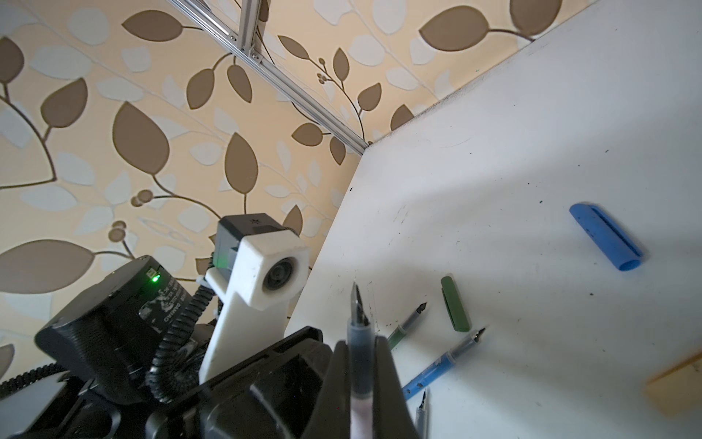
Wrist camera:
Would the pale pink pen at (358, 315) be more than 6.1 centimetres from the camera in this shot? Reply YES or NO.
YES

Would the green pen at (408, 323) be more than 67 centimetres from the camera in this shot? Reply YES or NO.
NO

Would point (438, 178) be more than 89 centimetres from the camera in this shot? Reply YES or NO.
NO

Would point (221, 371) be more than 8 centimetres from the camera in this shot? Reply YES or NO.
YES

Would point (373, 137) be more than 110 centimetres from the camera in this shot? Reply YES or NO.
NO

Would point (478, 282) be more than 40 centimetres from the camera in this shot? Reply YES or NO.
NO

